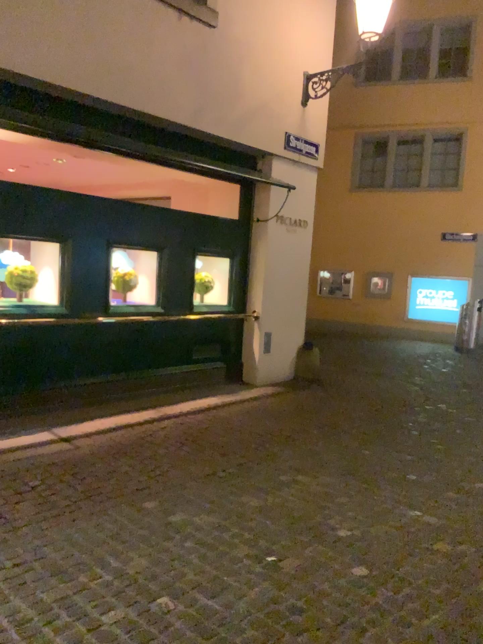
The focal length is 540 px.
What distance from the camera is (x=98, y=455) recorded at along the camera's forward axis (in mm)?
4324

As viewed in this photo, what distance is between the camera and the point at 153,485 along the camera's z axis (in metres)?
3.82

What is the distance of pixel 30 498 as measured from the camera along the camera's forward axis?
3.52 metres

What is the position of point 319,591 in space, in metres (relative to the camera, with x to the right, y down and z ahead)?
(0.38, 1.34, 2.62)

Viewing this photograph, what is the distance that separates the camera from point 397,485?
4.00m

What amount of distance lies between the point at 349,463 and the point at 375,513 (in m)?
0.94

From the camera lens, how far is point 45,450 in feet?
14.2

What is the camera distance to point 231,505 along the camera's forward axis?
140 inches

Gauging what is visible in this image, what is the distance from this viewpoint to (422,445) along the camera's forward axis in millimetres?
4934

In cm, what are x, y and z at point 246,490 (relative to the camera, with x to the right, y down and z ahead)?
(4, 124, 381)

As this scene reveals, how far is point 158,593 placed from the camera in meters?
2.54

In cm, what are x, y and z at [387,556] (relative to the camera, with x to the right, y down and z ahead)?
(81, 133, 298)

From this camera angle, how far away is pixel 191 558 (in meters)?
2.87

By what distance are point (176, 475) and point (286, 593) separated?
1.62 metres
